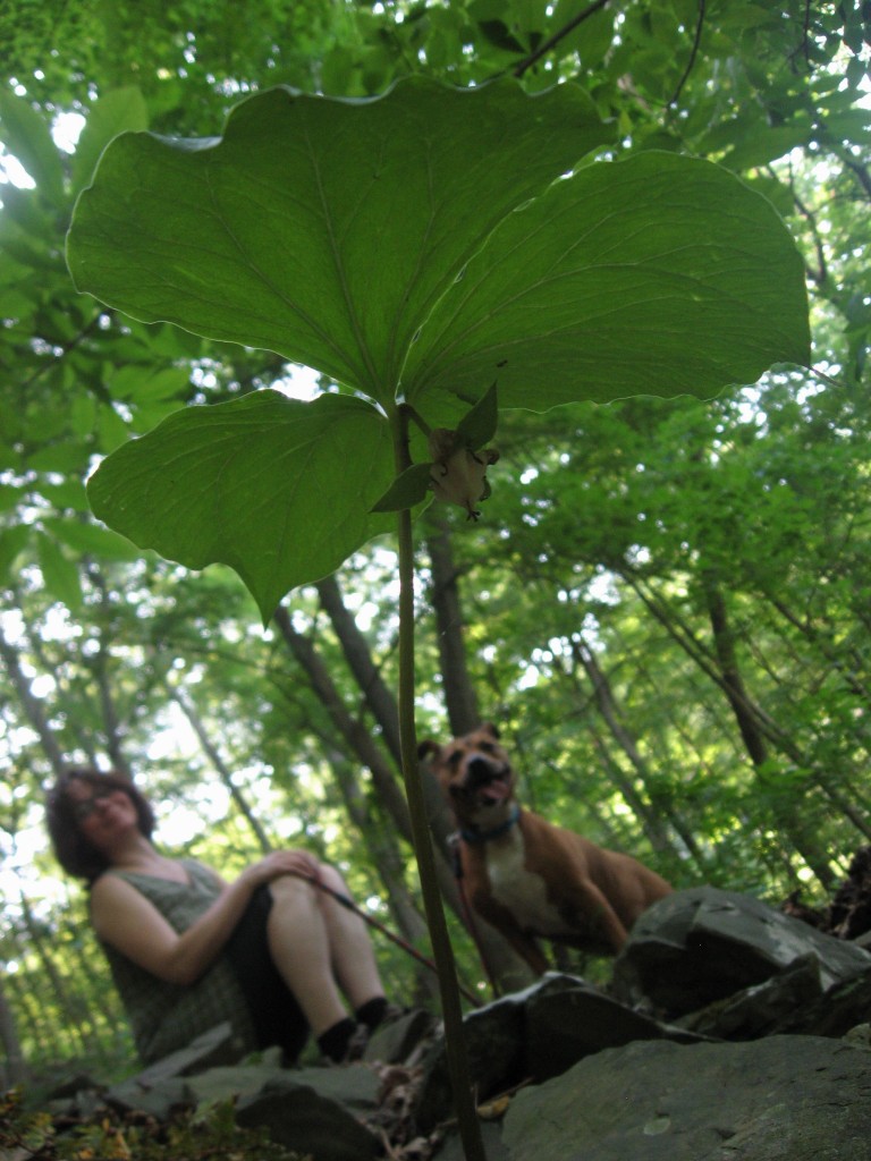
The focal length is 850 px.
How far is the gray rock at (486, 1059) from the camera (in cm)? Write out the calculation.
Edges: (536, 986), (419, 1131)
Real size ≈ 35.7 cm
Size in pixels = √((536 - 419)² + (1131 - 986)²) = 186 px
Depth = focal length · real size / size in pixels = 850 · 35.7 / 186 = 163.1 cm
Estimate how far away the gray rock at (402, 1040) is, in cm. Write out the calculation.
Edges: (369, 1063), (423, 1009)
Real size ≈ 22.9 cm
Size in pixels = √((423 - 369)² + (1063 - 1009)²) = 76 px
Depth = focal length · real size / size in pixels = 850 · 22.9 / 76 = 256.1 cm
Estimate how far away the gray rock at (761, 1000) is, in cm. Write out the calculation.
Edges: (691, 1033), (821, 967)
Real size ≈ 24.4 cm
Size in pixels = √((821 - 691)² + (1033 - 967)²) = 146 px
Depth = focal length · real size / size in pixels = 850 · 24.4 / 146 = 142.1 cm
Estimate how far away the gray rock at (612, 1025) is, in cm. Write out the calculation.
Edges: (531, 1081), (702, 1038)
Real size ≈ 31.9 cm
Size in pixels = √((702 - 531)² + (1081 - 1038)²) = 176 px
Depth = focal length · real size / size in pixels = 850 · 31.9 / 176 = 154.1 cm
